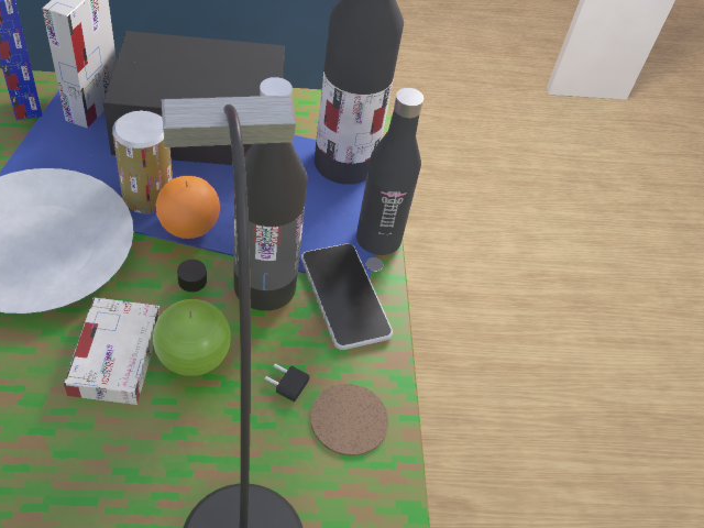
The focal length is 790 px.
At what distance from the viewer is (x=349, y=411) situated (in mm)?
865

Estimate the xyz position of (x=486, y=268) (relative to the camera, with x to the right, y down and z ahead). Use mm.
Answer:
(308, 11, 1827)

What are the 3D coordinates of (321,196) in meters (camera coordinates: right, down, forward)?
(-0.041, -0.091, 1.068)

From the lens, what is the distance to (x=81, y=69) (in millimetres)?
1032

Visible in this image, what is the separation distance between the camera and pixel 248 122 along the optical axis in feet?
1.756

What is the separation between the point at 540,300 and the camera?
1.786m

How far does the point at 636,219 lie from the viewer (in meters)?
1.987

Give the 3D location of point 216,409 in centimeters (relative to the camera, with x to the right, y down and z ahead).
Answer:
(-14.7, 15.8, 85.1)

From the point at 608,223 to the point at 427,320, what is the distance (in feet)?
1.882

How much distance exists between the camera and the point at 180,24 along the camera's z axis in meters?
1.414

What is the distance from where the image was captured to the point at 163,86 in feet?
3.396

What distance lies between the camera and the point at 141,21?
140.6 centimetres

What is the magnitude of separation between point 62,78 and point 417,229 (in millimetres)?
1011

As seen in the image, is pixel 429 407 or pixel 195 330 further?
pixel 429 407

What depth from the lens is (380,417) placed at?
34.06 inches

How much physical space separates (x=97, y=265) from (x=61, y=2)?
33.6 cm

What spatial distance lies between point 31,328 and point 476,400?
0.965 metres

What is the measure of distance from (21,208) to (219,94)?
0.293 meters

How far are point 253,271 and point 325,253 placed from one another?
5.39 inches
